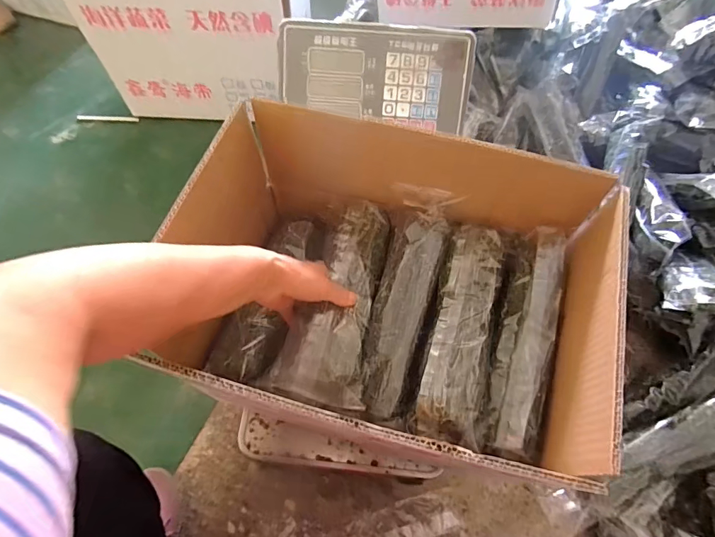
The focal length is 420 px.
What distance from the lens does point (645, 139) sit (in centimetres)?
84.8

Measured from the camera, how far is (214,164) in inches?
17.09

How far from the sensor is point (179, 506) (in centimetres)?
64.3

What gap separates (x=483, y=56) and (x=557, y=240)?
68.8 cm

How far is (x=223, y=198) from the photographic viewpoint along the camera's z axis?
0.474 meters

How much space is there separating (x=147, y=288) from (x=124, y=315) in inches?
0.86

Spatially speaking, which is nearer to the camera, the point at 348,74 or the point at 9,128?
the point at 348,74

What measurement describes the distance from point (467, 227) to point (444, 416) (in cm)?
23.4

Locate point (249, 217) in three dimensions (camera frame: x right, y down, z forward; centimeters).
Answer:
(-14.5, -6.8, 56.4)

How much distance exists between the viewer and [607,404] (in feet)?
1.069

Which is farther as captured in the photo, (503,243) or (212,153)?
(503,243)

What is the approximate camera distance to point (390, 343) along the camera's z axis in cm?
46.4

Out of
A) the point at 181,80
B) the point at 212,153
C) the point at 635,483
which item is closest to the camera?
the point at 212,153

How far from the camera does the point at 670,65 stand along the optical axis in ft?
2.838

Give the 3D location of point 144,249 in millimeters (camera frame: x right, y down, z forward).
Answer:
(-141, -12, 279)

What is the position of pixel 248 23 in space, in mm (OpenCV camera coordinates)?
(-204, -460, 790)

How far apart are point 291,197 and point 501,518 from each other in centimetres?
57.6

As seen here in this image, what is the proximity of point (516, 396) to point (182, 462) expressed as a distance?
54.2cm

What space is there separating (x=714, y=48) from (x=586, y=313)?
2.625ft

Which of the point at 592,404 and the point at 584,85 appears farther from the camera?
the point at 584,85

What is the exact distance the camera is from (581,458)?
0.340 meters

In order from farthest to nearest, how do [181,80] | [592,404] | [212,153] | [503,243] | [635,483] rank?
[181,80] → [635,483] → [503,243] → [212,153] → [592,404]

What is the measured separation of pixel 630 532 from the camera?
59.2 cm
